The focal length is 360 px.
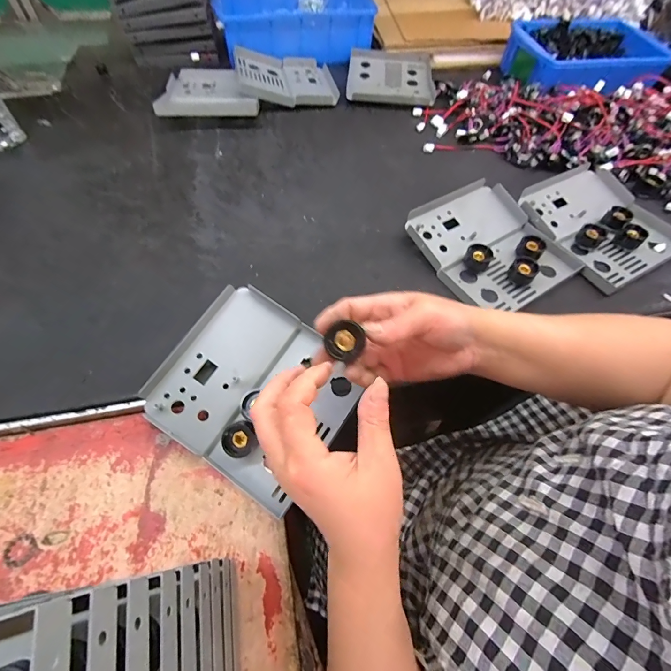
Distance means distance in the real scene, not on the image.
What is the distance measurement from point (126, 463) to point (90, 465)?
31 millimetres

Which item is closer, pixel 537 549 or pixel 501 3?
pixel 537 549

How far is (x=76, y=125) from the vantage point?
601mm

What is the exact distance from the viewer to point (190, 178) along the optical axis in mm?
524

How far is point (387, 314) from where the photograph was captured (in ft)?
0.939

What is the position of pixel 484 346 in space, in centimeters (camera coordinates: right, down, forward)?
(12.0, 0.9, 28.9)

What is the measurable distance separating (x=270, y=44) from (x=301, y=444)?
0.779 meters

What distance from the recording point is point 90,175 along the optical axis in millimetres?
531

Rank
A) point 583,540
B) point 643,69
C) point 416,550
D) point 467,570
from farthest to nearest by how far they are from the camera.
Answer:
point 643,69, point 416,550, point 467,570, point 583,540

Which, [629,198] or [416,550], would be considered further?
[629,198]

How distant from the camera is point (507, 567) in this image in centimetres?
21.6

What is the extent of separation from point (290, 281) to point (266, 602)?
308 mm

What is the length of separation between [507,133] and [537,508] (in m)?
0.575

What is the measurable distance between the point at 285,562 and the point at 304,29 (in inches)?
34.62

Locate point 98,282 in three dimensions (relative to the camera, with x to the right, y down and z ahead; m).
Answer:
(-0.276, -0.061, 0.417)

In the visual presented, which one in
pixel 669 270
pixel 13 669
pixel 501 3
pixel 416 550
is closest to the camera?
pixel 13 669

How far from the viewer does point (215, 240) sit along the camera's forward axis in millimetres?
454

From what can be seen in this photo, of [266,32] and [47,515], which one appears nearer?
[47,515]

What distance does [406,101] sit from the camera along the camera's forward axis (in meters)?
0.626

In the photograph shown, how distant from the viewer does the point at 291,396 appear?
0.678ft

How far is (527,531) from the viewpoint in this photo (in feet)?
0.768

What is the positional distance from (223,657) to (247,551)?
7.9 cm

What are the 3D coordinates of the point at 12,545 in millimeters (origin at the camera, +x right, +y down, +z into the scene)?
(-266, 172, 296)
